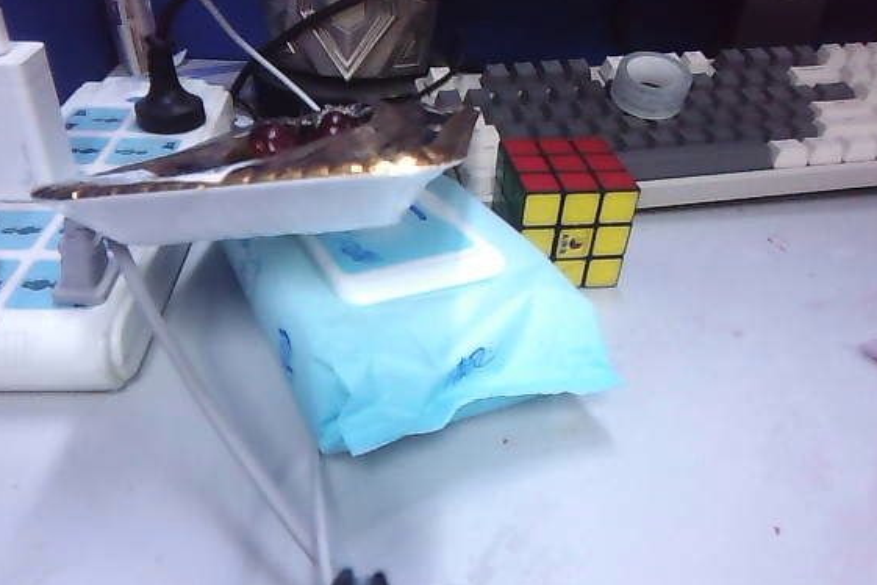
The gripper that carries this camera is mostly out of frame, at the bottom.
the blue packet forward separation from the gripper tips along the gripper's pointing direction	14.8 cm
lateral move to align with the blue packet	right 0.6 cm
